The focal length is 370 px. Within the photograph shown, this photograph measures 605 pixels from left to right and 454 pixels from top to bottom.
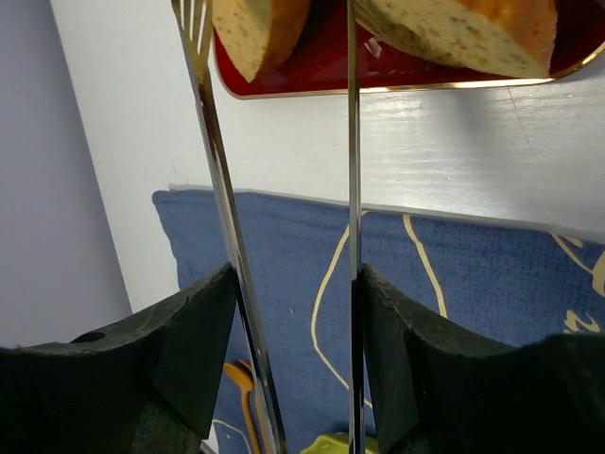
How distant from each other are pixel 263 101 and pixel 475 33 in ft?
0.571

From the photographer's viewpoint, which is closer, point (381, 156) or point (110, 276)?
point (381, 156)

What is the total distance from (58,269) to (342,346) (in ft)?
1.826

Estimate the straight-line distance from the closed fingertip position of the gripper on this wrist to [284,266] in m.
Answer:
0.158

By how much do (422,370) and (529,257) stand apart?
0.458 ft

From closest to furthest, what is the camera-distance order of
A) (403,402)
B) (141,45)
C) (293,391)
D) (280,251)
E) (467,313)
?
(403,402) → (467,313) → (280,251) → (293,391) → (141,45)

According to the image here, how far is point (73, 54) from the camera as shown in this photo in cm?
51.4

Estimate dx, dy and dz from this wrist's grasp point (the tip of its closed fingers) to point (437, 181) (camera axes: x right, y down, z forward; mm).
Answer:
(73, -42, 48)

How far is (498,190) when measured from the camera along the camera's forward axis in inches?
6.97

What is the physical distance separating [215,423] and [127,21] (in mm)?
510

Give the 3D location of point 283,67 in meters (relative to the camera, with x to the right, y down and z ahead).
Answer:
(-0.017, -0.102, 0.239)

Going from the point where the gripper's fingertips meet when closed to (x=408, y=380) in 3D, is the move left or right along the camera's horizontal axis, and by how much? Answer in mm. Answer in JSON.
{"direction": "right", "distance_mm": 24}

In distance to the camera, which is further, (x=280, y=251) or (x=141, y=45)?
(x=141, y=45)

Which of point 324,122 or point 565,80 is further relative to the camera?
point 324,122

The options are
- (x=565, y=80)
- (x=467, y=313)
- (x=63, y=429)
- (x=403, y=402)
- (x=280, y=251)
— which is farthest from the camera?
(x=280, y=251)

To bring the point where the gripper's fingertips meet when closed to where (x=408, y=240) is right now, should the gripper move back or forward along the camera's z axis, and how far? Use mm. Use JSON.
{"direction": "forward", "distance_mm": 66}

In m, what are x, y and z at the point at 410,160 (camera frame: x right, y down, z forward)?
(0.055, -0.036, 0.204)

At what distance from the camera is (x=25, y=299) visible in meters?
0.588

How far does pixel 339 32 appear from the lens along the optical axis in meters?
0.206

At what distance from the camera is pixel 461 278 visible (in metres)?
0.200

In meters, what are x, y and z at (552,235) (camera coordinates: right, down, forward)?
(0.108, 0.004, 0.164)

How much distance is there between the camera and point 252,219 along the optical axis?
1.041 ft

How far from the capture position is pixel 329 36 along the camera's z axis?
211 mm

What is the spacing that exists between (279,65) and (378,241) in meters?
0.126

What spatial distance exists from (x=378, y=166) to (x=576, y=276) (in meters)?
0.112

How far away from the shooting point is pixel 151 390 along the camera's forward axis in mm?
72

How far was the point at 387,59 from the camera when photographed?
190 mm
